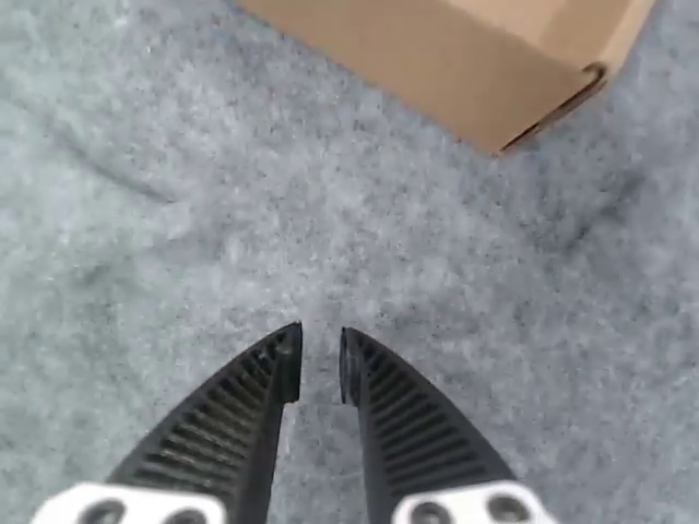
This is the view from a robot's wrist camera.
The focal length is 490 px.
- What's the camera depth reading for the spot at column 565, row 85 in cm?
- 11.0 centimetres
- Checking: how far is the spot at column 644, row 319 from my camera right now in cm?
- 15.4 centimetres
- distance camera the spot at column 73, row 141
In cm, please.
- 13.9 centimetres
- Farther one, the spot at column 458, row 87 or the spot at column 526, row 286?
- the spot at column 526, row 286
